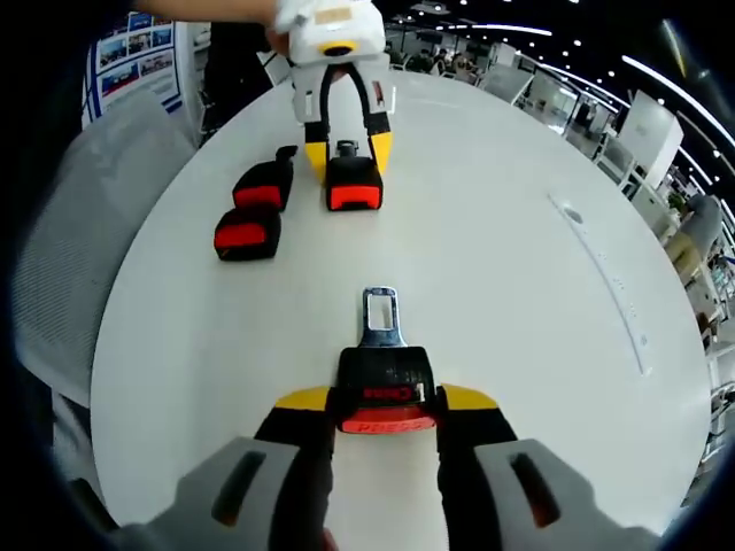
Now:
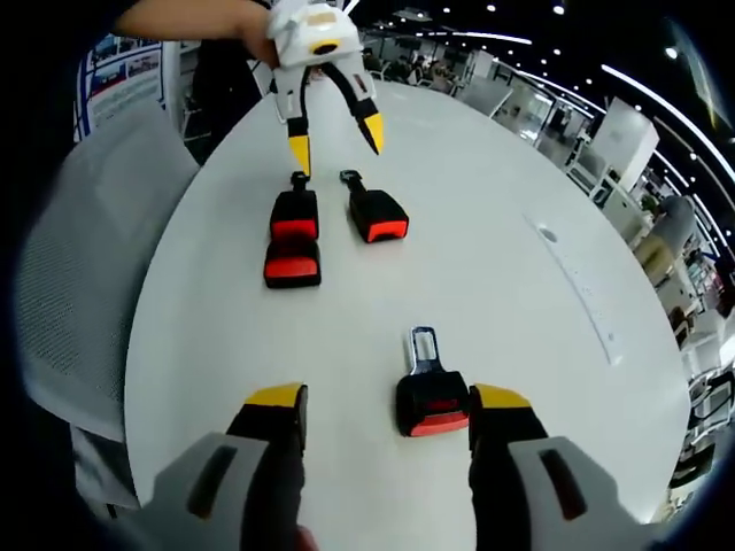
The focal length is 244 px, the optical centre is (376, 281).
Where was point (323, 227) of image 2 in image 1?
[292, 198]
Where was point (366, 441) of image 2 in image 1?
hidden
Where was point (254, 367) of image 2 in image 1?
[193, 340]
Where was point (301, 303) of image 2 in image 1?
[251, 274]
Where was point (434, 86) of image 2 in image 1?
[457, 78]
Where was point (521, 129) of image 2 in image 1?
[548, 123]
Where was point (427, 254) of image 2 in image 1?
[412, 223]
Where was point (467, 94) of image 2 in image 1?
[488, 82]
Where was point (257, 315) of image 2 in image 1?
[208, 286]
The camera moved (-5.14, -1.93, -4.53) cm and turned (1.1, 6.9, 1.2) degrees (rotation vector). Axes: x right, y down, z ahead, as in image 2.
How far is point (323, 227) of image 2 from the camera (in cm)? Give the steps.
Match in image 1: (292, 198)
Lens distortion: small
Corrected for the turn = (292, 198) rotated by (-1.1, -6.9, -1.2) degrees = (256, 201)
Parallax in x = 256 − 323 = -67 px
Pixels from centre = 256 − 376 = -120 px
Depth = (focal length × move right − pixels from centre × move ahead) ÷ parallax = (244 × (-5.14) − (-120) × (-4.53)) ÷ (-67) = (-1254.16 − 543.6) ÷ (-67) = -1797.76 ÷ (-67) = 26.8 cm
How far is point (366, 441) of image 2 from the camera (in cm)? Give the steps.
Match in image 1: hidden, so can't triangulate
Estimated depth ≈ 14.7 cm
